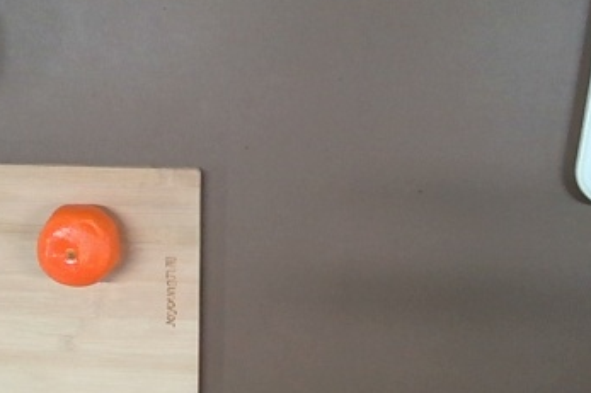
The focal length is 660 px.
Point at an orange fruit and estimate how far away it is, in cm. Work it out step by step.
Pixel: (80, 235)
Edge pixels: (38, 245), (121, 245)
Size in the image = 121 - 38 = 83 px
Real size ~ 7.2 cm
Distance from the camera = focal length * real size / size in the image = 660 * 7.2 / 83 = 57.3 cm
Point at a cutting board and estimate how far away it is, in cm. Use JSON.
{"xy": [114, 341], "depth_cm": 64.8}
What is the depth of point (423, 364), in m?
0.646
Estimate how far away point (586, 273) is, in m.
0.621
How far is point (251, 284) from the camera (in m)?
0.641
